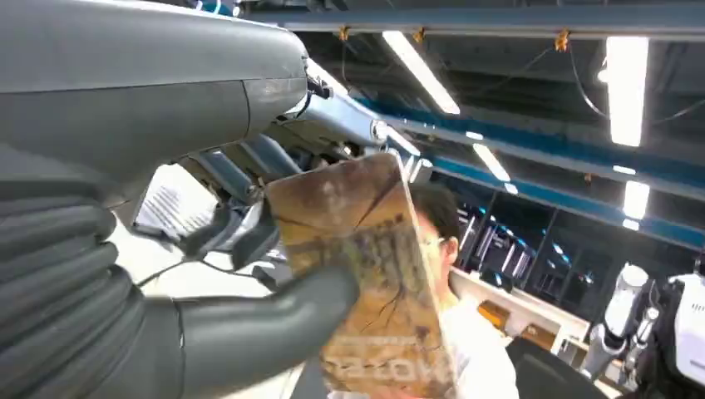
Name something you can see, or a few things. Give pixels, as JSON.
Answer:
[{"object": "card", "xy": [367, 266]}]

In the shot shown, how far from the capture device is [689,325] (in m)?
1.44

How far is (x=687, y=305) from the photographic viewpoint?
1.46 m
